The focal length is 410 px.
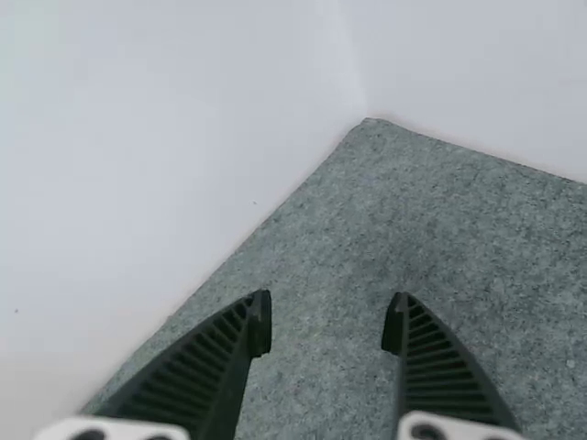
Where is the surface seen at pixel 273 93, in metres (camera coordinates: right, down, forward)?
(-0.031, -0.131, 0.430)

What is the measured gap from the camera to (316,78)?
46.0 centimetres

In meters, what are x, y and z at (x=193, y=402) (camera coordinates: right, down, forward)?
(-0.022, 0.036, 0.082)

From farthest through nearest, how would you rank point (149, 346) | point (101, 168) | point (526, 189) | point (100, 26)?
point (149, 346) → point (526, 189) → point (101, 168) → point (100, 26)

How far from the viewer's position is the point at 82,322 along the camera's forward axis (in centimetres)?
38.5

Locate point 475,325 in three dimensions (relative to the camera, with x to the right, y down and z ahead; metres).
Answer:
(0.137, 0.084, 0.331)

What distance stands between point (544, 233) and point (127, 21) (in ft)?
1.236

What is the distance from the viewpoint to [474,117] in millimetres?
413

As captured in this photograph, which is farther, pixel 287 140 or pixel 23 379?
pixel 287 140

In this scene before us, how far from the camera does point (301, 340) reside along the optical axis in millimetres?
375

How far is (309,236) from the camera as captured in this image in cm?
43.9

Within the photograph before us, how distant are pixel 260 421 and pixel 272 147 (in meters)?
0.270

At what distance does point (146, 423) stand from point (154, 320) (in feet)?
1.280

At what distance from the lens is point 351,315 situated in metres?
0.372

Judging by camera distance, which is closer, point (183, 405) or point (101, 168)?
point (183, 405)

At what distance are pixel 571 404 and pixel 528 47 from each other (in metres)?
0.265

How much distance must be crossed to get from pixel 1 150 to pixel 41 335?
16.7 centimetres

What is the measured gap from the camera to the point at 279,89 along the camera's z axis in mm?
432

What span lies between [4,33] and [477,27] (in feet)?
1.145

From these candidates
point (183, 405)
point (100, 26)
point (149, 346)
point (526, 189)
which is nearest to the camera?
point (183, 405)

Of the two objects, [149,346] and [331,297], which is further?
[149,346]

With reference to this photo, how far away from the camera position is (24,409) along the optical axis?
0.378 m

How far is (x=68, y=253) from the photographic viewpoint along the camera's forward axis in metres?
0.353
